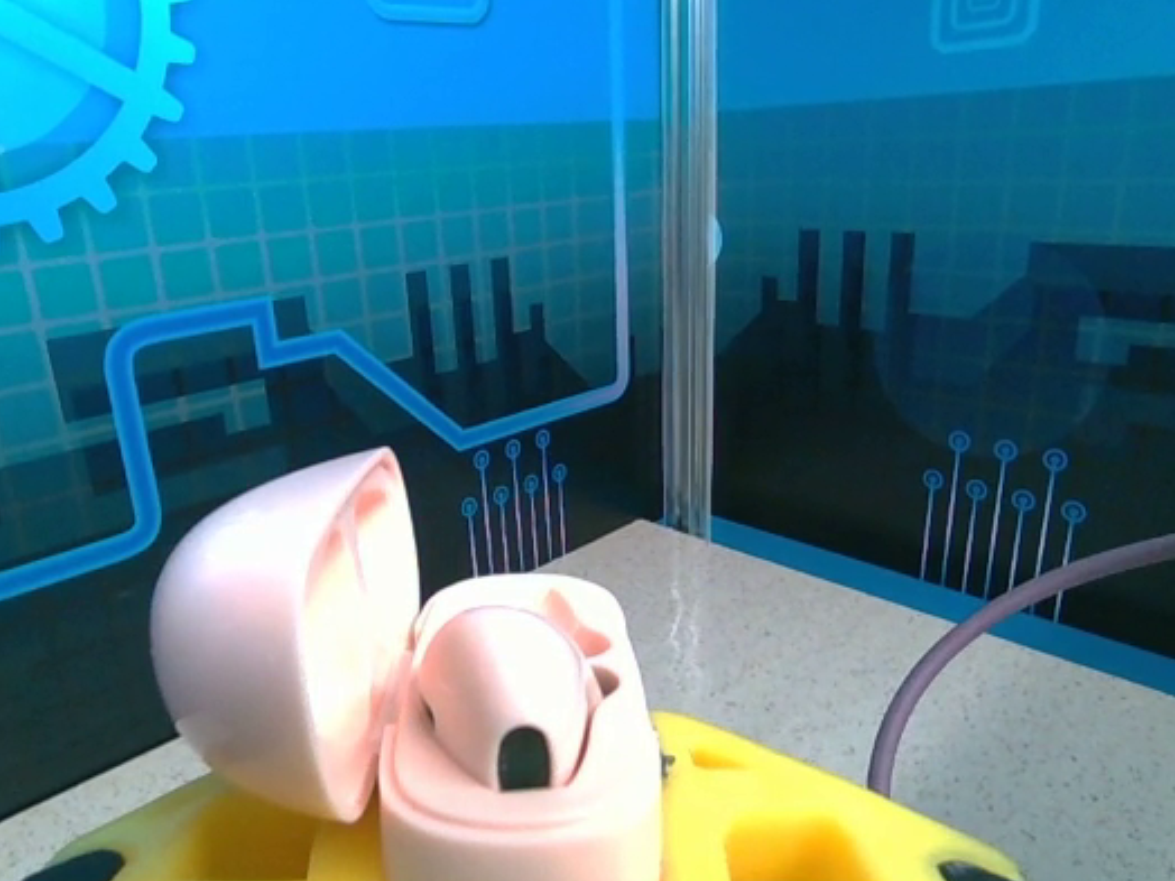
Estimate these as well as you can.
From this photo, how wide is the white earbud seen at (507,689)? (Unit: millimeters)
13 mm or so.
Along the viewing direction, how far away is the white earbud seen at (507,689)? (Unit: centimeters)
Its depth is about 6.0 cm.
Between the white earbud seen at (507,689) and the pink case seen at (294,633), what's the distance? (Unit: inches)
0.6 in
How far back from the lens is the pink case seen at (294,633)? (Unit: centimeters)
The depth is 5.6 cm.
